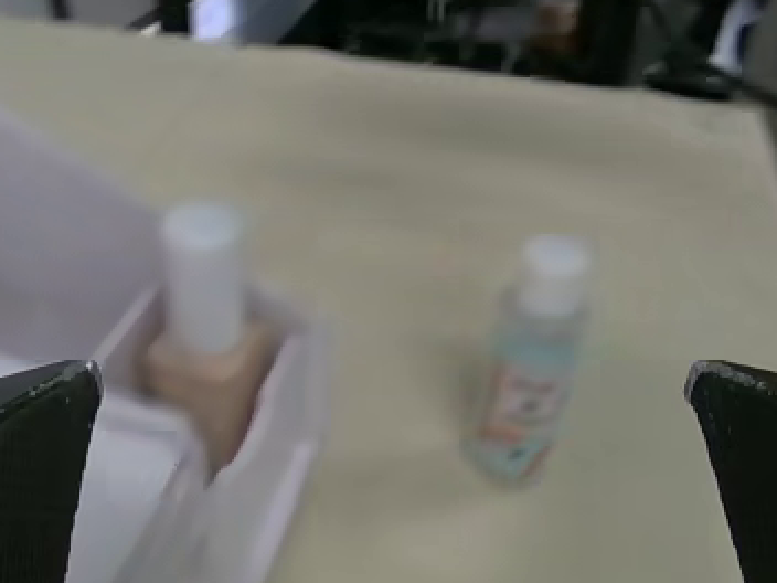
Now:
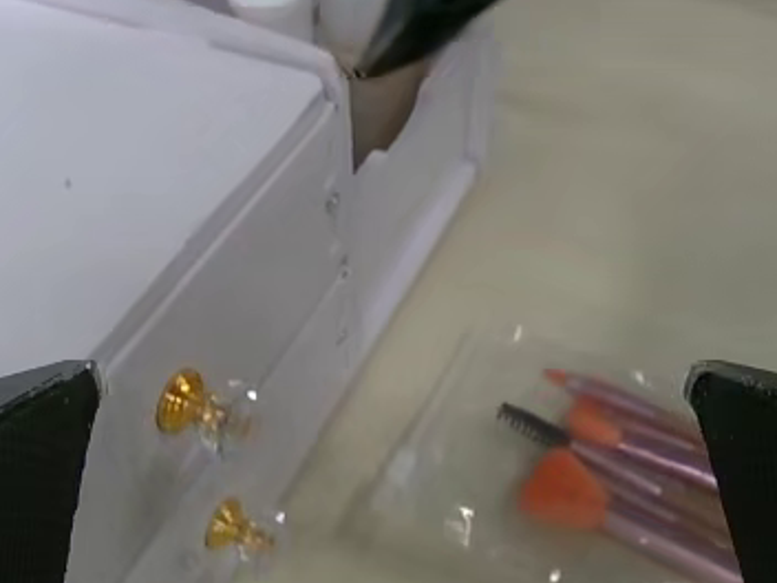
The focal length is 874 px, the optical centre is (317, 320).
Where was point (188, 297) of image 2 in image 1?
out of view
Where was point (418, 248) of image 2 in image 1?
[268, 545]
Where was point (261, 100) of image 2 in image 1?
[117, 476]
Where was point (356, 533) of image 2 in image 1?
out of view
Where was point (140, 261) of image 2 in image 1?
out of view
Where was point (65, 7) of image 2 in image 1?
out of view
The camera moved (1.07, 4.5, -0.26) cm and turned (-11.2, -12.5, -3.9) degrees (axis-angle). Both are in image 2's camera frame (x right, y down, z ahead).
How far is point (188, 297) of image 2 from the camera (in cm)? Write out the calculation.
Match in image 1: out of view, so can't triangulate
Depth ~ 16.9 cm
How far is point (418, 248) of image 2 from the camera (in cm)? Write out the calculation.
Match in image 1: (268, 545)
Lens distortion: small
Without the rotation = (268, 545) rotated by (11.2, 12.5, 3.9) degrees = (450, 373)
Parallax in y = 373 - 248 = 125 px
Pixels from centre = 373 - 320 = 53 px
Depth = (focal length * move down - pixels from centre * move ahead) / parallax = (874 * 4.5 - 53 * (-0.26)) / 125 = (3933 - (-13.78)) / 125 = 3946.78 / 125 = 31.6 cm
